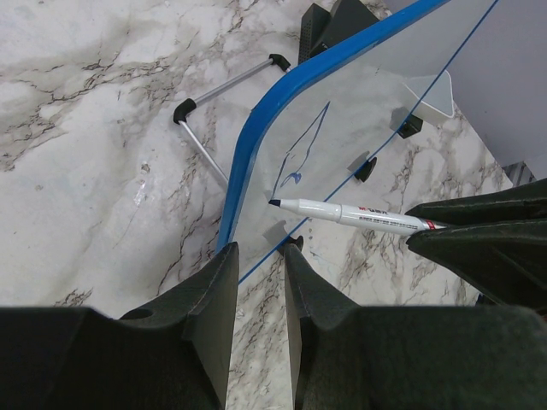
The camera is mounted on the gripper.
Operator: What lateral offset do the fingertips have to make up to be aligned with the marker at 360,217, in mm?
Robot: right by 47 mm
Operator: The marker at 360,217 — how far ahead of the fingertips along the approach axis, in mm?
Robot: 19 mm
